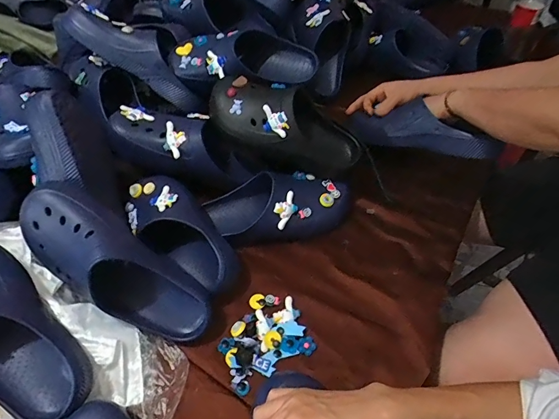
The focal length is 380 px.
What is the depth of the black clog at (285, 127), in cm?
65.7
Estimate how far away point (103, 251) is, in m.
0.47
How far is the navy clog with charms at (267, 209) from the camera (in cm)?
65.1
